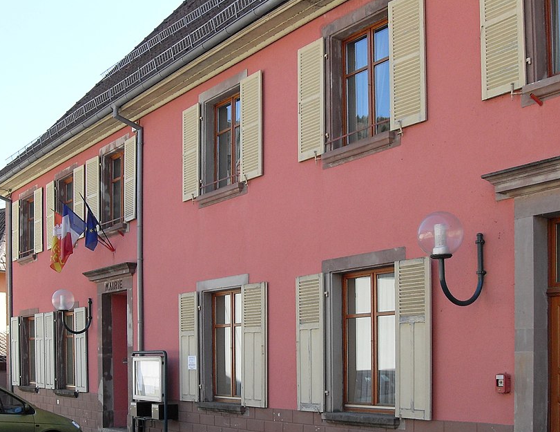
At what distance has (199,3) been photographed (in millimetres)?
19471

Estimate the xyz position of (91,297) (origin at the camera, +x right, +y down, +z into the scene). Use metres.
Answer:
(-3.68, 1.59, 19.10)

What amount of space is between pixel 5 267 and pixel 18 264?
7894 millimetres

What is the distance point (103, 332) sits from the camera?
18488 millimetres

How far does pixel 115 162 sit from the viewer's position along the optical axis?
18638mm

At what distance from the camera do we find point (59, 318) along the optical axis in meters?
20.8

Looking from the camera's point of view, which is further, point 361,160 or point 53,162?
point 53,162

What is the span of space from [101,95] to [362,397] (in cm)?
1030

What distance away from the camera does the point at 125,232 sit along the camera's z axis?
57.7 feet

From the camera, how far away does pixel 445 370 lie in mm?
9981

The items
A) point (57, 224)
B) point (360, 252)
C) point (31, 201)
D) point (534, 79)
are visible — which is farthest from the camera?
point (31, 201)

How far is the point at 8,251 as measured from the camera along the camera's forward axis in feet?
80.0

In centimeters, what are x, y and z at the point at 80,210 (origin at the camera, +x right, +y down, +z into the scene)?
(-396, -11, 1943)

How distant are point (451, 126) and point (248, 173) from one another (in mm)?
4121

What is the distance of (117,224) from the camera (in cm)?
1782

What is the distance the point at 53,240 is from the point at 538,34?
12326 millimetres

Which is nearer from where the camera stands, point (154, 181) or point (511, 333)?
point (511, 333)

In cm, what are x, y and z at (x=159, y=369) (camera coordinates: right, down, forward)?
(-192, 243, 1551)

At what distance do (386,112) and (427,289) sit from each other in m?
2.22

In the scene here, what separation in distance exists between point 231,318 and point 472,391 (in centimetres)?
533

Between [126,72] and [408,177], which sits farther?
[126,72]

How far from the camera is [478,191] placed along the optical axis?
9.72 metres

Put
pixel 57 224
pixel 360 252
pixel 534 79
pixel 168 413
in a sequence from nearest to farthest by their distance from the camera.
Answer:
1. pixel 534 79
2. pixel 360 252
3. pixel 168 413
4. pixel 57 224
